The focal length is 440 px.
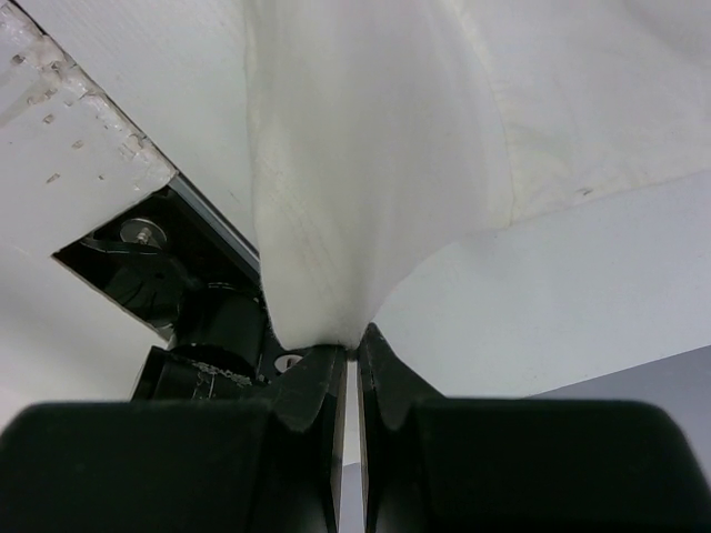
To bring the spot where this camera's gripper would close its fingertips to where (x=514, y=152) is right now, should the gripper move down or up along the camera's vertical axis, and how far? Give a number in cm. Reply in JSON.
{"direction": "up", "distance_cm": 8.4}

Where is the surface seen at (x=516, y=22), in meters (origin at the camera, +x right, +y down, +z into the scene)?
(0.077, -0.113, 0.202)

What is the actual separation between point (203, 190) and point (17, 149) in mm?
103

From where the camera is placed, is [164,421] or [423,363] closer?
[164,421]

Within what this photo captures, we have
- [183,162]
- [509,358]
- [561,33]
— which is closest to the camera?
[561,33]

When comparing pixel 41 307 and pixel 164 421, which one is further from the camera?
pixel 41 307

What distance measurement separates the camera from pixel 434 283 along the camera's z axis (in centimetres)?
32.0

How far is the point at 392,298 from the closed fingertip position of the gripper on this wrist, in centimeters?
18.4

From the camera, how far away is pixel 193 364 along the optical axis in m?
0.25

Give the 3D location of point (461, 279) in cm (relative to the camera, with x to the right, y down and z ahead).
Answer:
(8.0, 1.0, 31.7)

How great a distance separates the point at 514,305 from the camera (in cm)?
33.6

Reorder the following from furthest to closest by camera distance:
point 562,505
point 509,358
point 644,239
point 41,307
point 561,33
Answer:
point 509,358 → point 41,307 → point 644,239 → point 561,33 → point 562,505

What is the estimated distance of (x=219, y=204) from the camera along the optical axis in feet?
0.89

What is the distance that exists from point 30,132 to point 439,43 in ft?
0.73

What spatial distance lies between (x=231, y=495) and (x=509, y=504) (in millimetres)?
19

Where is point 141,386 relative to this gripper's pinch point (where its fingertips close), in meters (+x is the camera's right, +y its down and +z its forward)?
(-0.107, 0.041, 0.072)

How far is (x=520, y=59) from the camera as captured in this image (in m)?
0.21

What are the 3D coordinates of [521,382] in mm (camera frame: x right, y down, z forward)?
(160, 111, 410)

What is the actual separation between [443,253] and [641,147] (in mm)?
129

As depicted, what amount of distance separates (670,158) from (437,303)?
172 millimetres

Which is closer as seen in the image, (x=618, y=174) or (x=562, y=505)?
(x=562, y=505)

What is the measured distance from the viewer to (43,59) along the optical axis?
8.35 inches

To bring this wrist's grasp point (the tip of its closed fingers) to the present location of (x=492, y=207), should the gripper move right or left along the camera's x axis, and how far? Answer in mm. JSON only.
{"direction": "right", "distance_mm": 85}

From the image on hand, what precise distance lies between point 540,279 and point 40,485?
0.33 metres

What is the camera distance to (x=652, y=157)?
0.816 feet

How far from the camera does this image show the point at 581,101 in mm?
226

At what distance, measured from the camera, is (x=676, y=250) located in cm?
29.9
